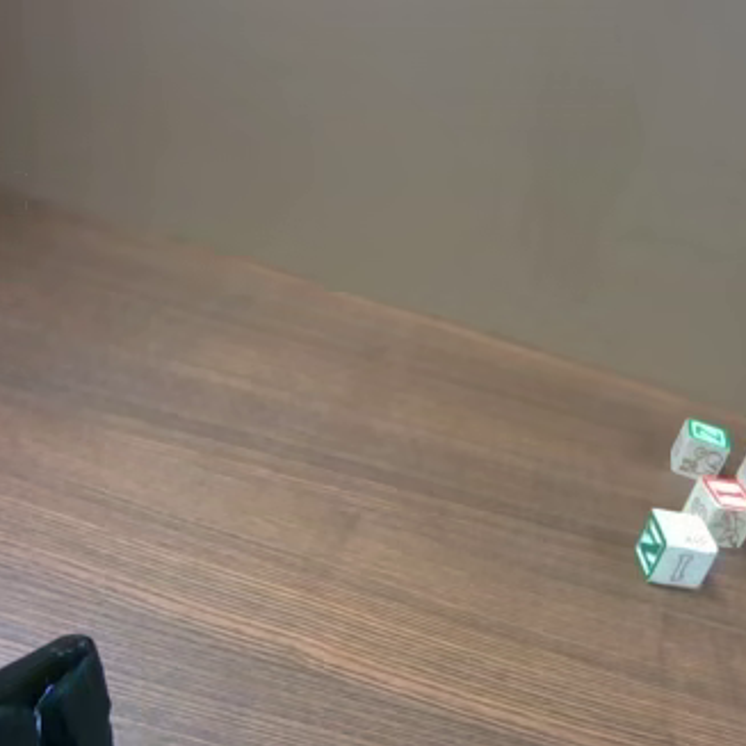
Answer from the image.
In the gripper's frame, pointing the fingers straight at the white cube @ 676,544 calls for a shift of 11 cm right and 16 cm down.
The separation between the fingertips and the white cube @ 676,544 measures 31 cm.
